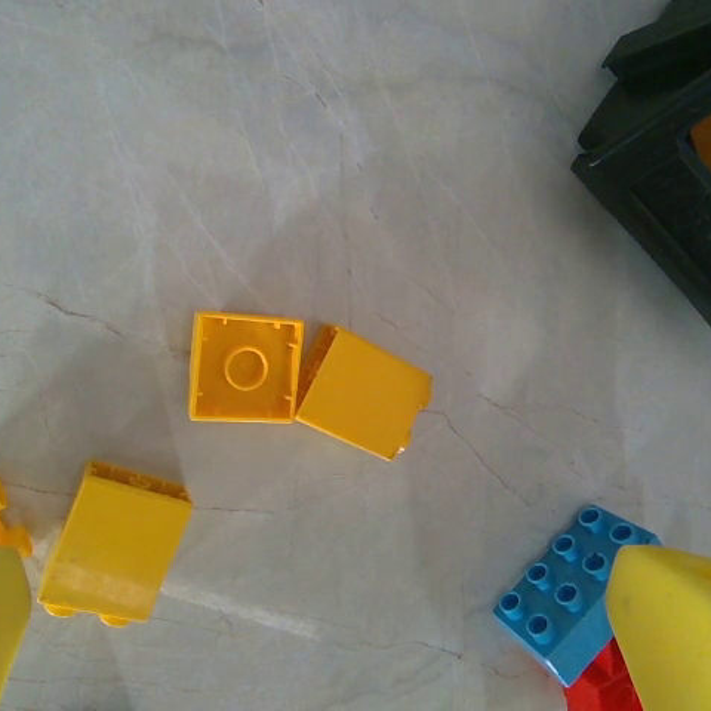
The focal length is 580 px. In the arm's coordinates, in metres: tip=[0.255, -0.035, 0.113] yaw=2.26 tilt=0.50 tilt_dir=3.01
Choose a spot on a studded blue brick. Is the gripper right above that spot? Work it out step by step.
Studded blue brick: at (553, 611)
Where the gripper would land: (199, 435)
Error right in the image ≈ 0.129 m
Error up in the image ≈ -0.078 m
Image right, in the arm's axes = (cos(yaw), sin(yaw)) = (cos(2.26), sin(2.26)) = (-0.636, 0.772)
Image up, in the arm's axes = (-sin(yaw), cos(yaw)) = (-0.772, -0.636)
Move = error right * image right + error up * image up = 0.129 * (-0.636, 0.772) + (-0.078) * (-0.772, -0.636) = (-0.022, 0.149) m
Goal = tip + move = (0.255, -0.035) + (-0.022, 0.149) = (0.233, 0.114) m
Length of the move = sqrt((-0.022)^2 + 0.149^2) = 0.151 m
Lined up (within 0.02 m)? 0.151 >= 0.02, so no
